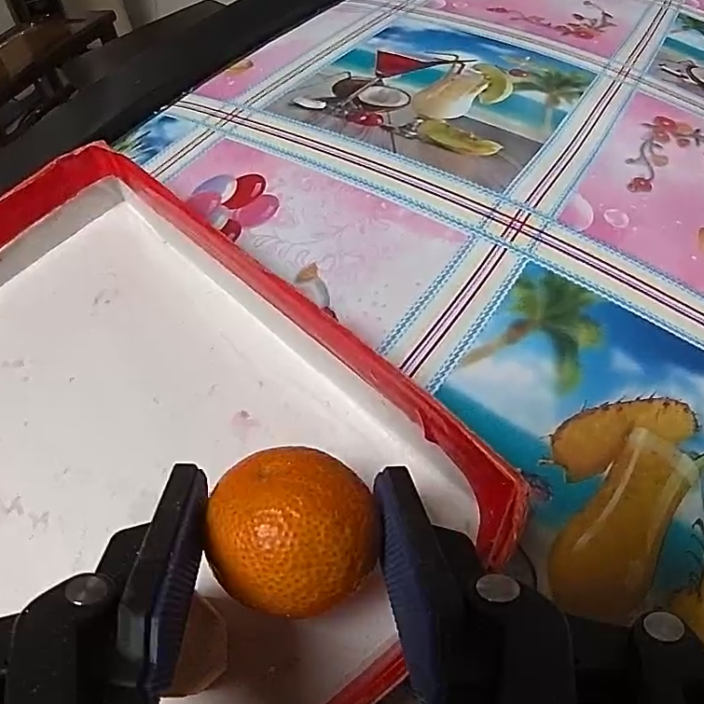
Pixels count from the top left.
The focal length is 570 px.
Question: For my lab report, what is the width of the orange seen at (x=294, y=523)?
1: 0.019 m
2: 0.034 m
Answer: 2

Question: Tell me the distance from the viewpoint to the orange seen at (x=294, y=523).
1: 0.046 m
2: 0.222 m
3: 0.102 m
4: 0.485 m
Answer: 3

